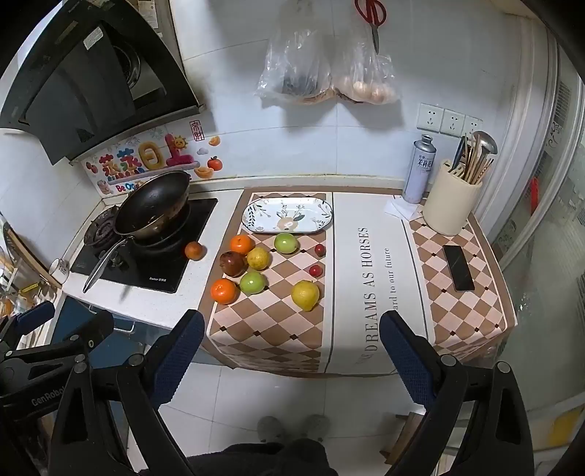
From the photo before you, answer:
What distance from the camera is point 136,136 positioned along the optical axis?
2.186 feet

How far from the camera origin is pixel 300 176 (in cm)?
78.6

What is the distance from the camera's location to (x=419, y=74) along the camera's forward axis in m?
0.425

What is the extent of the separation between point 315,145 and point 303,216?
24.4 centimetres

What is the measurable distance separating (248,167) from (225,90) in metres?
0.304

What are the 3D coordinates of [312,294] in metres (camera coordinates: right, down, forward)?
(0.045, 0.099, 0.486)

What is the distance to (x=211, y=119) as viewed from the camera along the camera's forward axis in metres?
0.634

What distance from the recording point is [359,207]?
2.346 ft

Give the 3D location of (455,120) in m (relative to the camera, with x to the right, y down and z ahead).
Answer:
(0.532, -0.413, 0.497)

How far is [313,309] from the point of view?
511 millimetres

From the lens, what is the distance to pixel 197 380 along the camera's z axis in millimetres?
1064

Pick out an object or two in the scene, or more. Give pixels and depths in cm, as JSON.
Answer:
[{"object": "wok", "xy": [153, 208], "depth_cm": 72.7}, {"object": "spray can", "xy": [420, 172], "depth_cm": 60.5}, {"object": "oval patterned plate", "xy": [288, 215], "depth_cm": 70.9}, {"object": "phone", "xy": [458, 268], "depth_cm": 51.4}, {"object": "checkered mat", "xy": [263, 329], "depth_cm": 48.8}, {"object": "dark red apple", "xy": [232, 263], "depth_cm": 55.8}]

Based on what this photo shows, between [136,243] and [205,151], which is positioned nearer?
[136,243]

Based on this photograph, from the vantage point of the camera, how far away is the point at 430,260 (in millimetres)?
552

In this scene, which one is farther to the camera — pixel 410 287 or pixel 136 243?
pixel 136 243

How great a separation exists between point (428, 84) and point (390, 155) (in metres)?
0.292

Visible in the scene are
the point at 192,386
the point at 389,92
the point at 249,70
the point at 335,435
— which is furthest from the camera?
the point at 192,386

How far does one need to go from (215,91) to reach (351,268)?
665 millimetres
